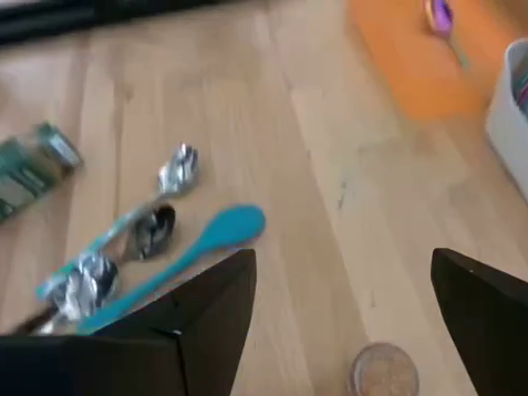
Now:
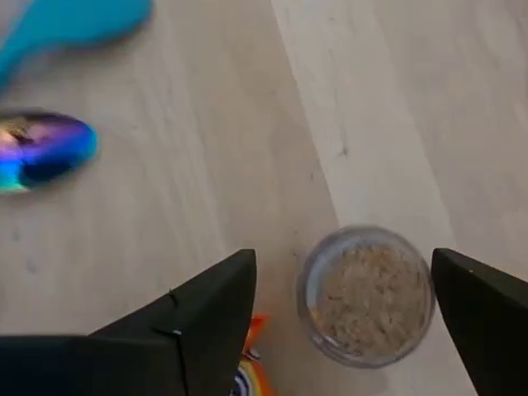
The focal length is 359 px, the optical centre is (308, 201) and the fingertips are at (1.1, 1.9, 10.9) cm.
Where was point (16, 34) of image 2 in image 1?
[204, 236]
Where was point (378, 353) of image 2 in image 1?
out of view
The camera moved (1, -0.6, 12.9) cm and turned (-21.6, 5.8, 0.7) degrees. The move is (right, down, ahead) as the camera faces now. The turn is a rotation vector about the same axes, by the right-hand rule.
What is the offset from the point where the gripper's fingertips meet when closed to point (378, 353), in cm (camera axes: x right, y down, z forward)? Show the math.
Same point in image 1: out of view, so can't triangulate
Depth ≈ 9.1 cm
Right of the camera = (x − centre x) × depth ÷ focal length = (378 − 308) × 9.1 ÷ 359 = 1.8 cm
Down from the camera = (y − centre y) × depth ÷ focal length = (353 − 201) × 9.1 ÷ 359 = 3.9 cm
From the fingertips = (right, down, depth) − fingertips = (1.8, 3.9, 9.1) − (1.1, 1.9, 10.9) = (0.7, 2.0, -1.8) cm
Between the fingers? maybe
